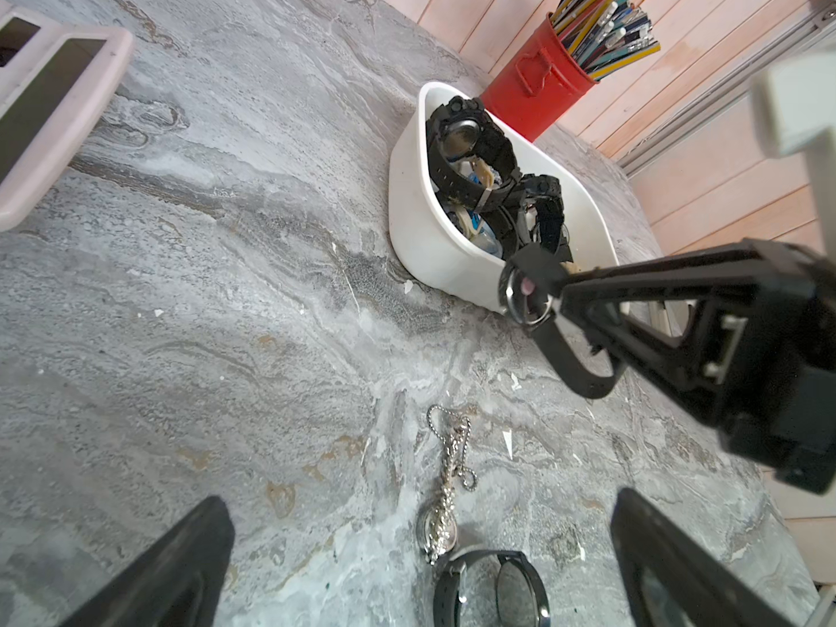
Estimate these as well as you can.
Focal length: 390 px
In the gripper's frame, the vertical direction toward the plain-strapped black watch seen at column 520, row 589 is down.
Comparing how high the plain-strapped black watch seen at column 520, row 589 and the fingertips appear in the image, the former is lower.
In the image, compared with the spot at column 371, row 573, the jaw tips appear higher.
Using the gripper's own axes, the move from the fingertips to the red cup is 0.133 m to the right, 0.087 m up and 0.418 m forward.
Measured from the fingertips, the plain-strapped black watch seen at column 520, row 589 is 0.168 m away.
